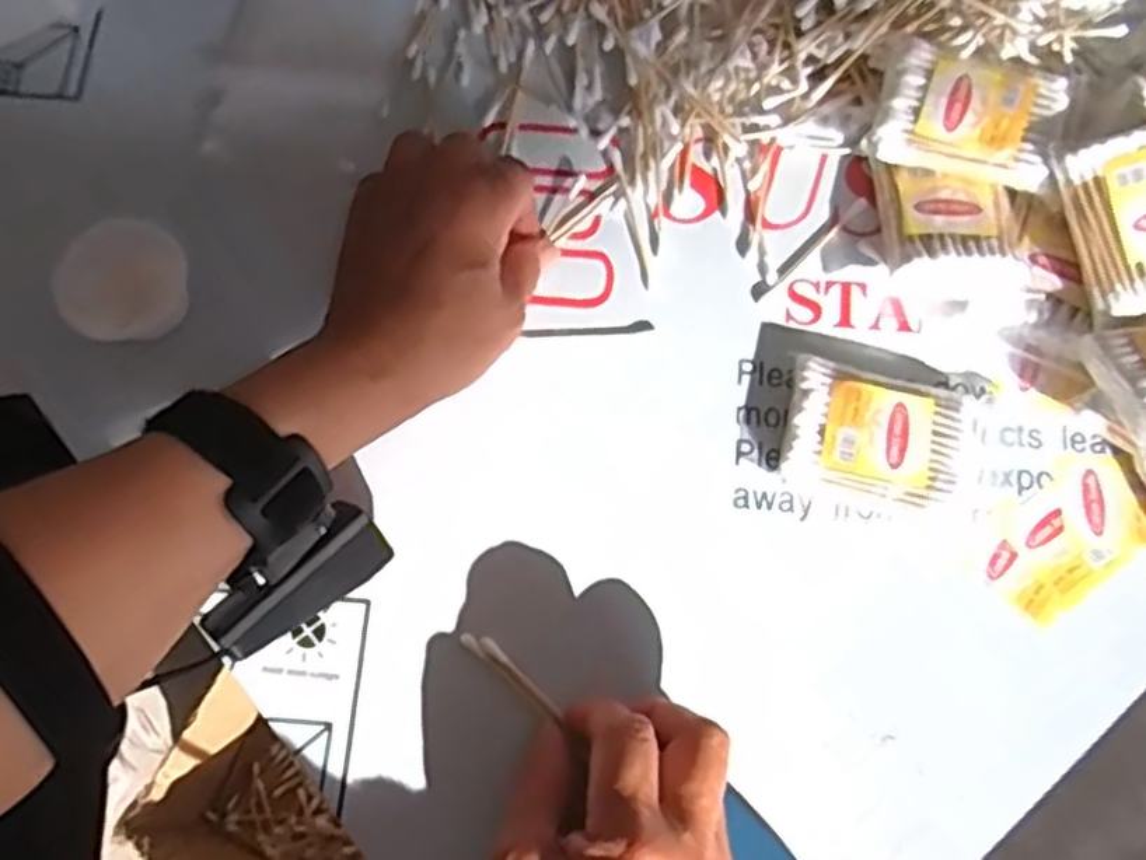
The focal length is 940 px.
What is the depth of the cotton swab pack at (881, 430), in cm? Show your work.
Edge pixels: (788, 419), (961, 449)
Real span ≈ 7.5 cm
Span in pixels = sqrt((961 - 788)^2 + (449 - 419)^2) = 176 px
Depth = focal length * real span / span in pixels = 940 * 7.5 / 176 = 40.1 cm
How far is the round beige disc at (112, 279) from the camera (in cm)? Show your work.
Edge pixels: (50, 279), (187, 279)
Real span ≈ 5.8 cm
Span in pixels = 187 - 50 = 137 px
Depth = focal length * real span / span in pixels = 940 * 5.8 / 137 = 39.8 cm
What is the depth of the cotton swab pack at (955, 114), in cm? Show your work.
Edge pixels: (880, 93), (1055, 139)
Real span ≈ 7.9 cm
Span in pixels = sqrt((1055 - 880)^2 + (139 - 93)^2) = 181 px
Depth = focal length * real span / span in pixels = 940 * 7.9 / 181 = 41.0 cm
